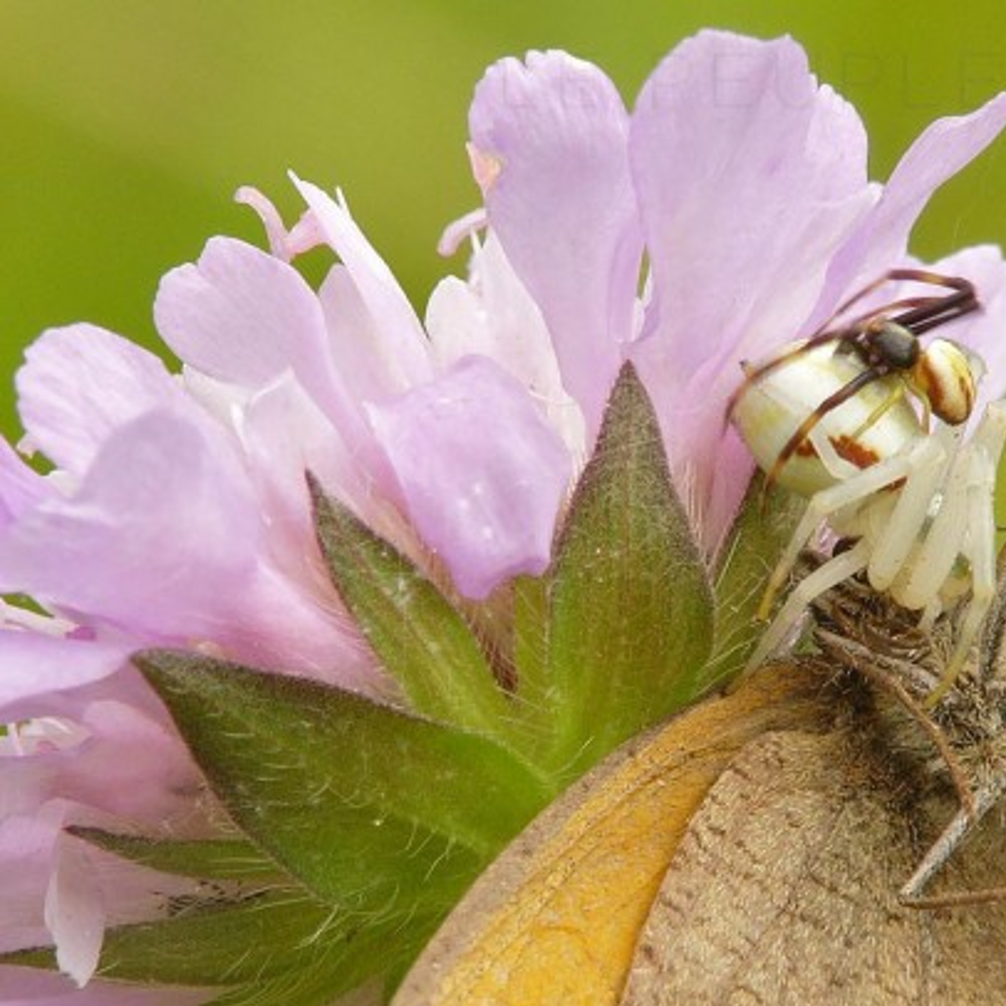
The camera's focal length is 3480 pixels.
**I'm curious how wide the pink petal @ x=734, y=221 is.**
Around 5 mm, I'd say.

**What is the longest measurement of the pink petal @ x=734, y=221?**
Best guess, 13 mm.

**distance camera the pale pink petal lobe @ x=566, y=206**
It's roughly 88 mm from the lens.

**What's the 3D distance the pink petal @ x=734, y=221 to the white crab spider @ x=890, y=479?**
Just about 8 mm.

